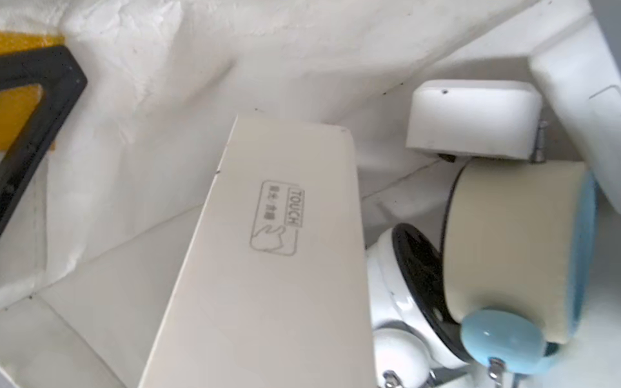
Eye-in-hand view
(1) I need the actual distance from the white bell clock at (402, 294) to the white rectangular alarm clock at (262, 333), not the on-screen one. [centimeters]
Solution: 15.3 cm
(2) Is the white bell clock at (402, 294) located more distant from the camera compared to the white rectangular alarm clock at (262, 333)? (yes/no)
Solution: Yes
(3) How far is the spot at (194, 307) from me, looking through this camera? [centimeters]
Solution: 8.8 cm
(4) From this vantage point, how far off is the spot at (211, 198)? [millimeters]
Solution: 116 mm
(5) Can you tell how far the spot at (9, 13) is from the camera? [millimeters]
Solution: 127 mm
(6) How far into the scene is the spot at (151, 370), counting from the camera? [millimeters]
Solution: 75 mm
